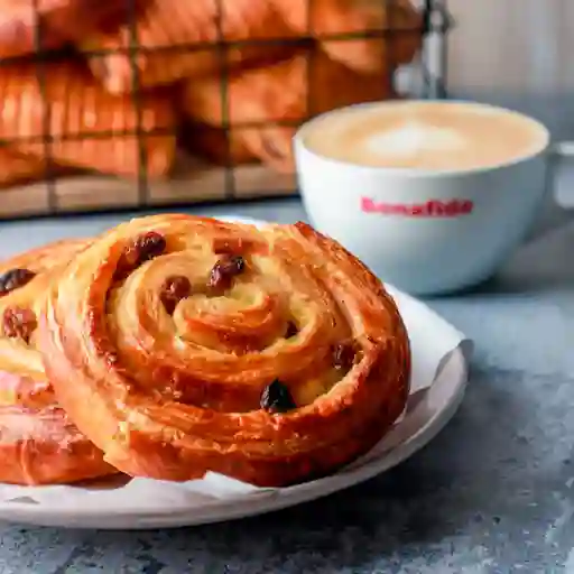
**How long is the cup rim physically?**
roughly 0.100 metres

**How long is it, the coffee?**
roughly 0.094 metres

**What's the z-distance of the coffee from the camera?**
roughly 0.653 metres

